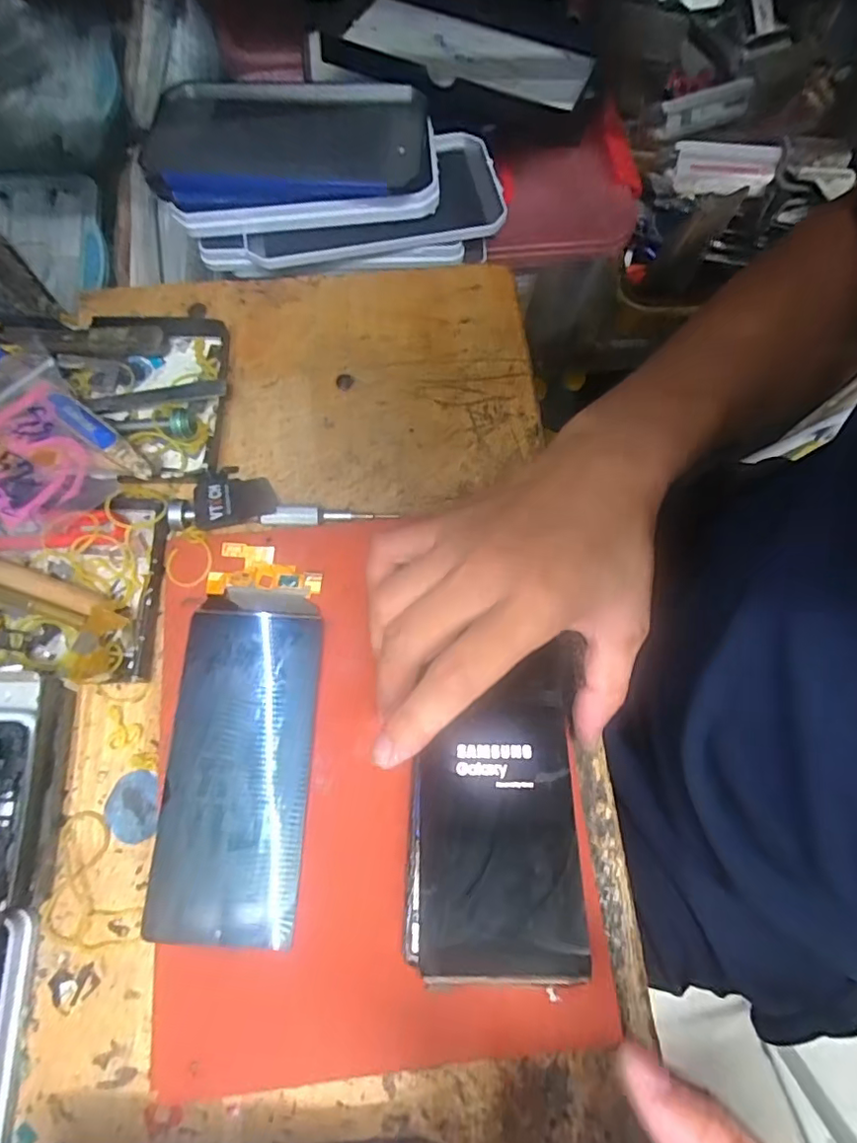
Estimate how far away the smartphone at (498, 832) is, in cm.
24.7
